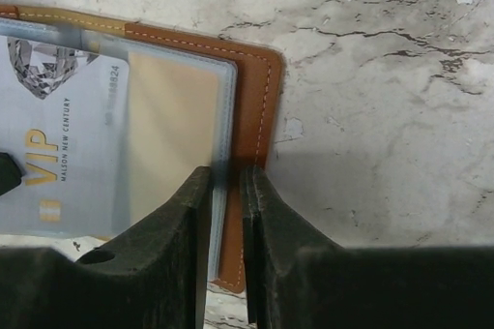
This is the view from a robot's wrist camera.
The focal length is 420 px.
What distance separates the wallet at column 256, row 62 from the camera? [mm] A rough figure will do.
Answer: approx. 138 mm
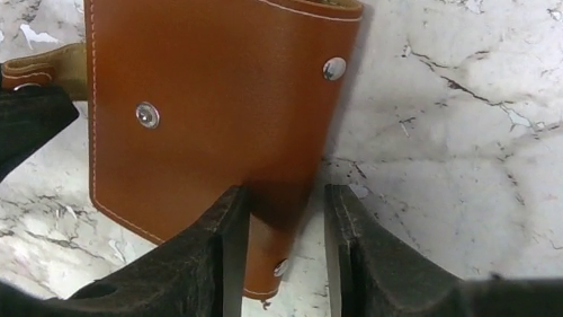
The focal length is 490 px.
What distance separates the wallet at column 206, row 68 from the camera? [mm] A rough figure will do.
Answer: approx. 134 mm
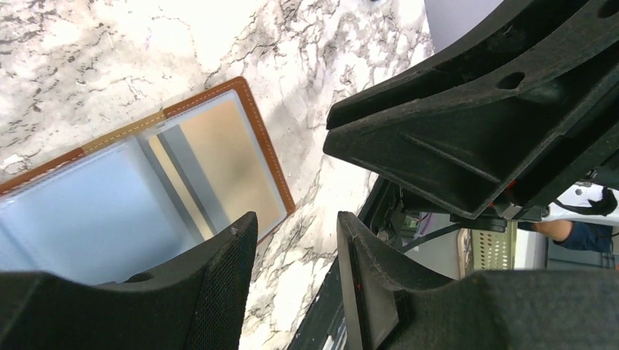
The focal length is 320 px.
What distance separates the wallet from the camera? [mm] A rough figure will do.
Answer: approx. 141 mm
